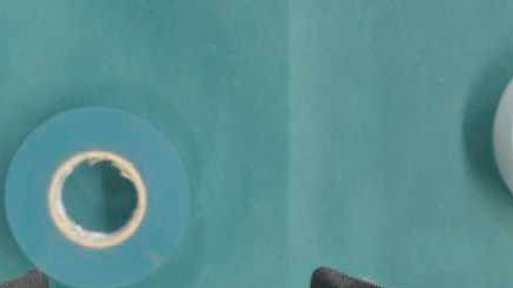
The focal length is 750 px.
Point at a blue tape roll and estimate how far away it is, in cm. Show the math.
Pixel: (92, 129)
Opposite edges: (6, 198), (188, 198)
Span in pixels = 188 - 6 = 182 px
Actual span ~ 7.1 cm
Depth = focal length * actual span / span in pixels = 750 * 7.1 / 182 = 29.3 cm
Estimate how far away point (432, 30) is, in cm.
30.2
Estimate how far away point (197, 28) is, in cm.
29.9
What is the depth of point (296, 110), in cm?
30.6
